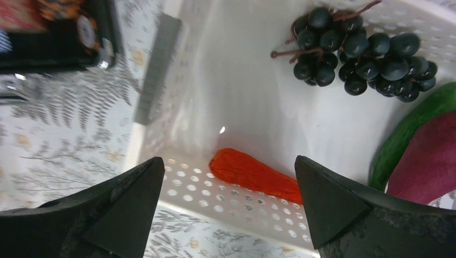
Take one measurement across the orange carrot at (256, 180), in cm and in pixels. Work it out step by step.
Physical size ~ 3.0 cm
Endpoints: (253, 190), (262, 163)
Apparent size = sqrt((262 - 253)**2 + (190 - 163)**2) = 28 px
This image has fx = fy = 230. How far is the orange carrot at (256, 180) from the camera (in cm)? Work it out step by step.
Distance = focal length * physical size / apparent size = 230 * 3.0 / 28 = 24.6 cm
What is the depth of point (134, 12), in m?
0.227
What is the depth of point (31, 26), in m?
0.199
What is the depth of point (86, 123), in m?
0.265
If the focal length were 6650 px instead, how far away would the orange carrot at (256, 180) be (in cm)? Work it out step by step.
Distance = focal length * physical size / apparent size = 6650 * 3.0 / 28 = 712.5 cm
